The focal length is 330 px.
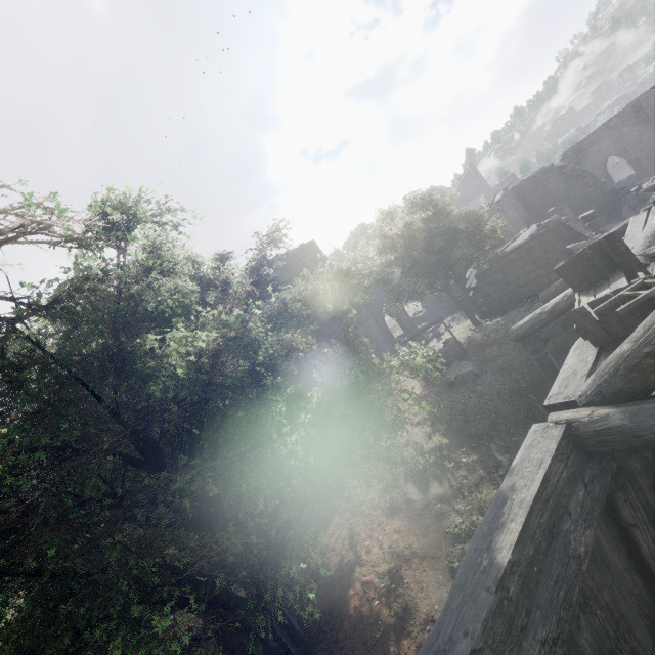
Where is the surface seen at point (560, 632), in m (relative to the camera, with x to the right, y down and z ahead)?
(1.69, 2.21, 2.37)

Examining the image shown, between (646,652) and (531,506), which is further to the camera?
(646,652)

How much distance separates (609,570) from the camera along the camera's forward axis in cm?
318

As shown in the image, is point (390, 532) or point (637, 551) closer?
point (637, 551)

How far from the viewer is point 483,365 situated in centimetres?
1206

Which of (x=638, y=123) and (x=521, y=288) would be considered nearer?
(x=521, y=288)

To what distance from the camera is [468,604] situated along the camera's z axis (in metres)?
2.32

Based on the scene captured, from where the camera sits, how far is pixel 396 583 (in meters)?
6.07

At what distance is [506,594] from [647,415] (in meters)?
1.97

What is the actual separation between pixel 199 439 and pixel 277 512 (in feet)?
4.75

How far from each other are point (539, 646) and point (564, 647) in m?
0.29

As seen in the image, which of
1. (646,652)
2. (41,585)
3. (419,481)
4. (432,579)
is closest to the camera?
(41,585)

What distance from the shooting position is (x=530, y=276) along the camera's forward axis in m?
15.3

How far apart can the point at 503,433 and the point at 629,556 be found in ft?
15.9

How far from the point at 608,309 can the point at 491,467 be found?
15.3 feet

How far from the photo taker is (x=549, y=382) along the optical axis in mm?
8414

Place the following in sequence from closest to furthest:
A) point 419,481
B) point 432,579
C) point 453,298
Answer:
point 432,579 < point 419,481 < point 453,298

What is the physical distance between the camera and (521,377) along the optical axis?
10203mm

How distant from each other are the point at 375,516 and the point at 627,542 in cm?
519

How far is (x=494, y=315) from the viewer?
17.0 meters

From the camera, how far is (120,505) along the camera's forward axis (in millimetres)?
3955

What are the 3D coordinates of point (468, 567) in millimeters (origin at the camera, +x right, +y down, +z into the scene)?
(1110, 1894, 2584)

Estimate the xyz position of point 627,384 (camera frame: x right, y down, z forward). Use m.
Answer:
(2.76, 0.52, 3.01)
